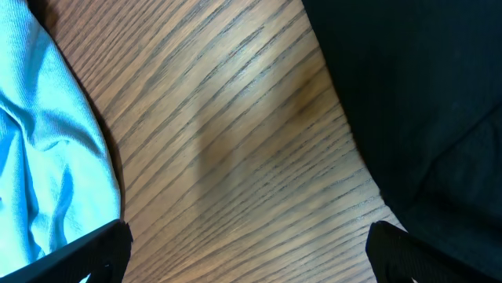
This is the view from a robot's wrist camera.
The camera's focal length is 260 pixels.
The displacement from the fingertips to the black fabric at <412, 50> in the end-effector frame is 82 mm to the right, 59 mm up and 64 mm forward.
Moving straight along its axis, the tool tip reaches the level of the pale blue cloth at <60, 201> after 77 mm.
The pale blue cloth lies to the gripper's left.
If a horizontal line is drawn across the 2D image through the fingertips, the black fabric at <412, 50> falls above it.
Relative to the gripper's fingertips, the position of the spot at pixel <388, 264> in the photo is lower.
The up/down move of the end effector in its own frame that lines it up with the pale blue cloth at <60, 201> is 46 mm down.
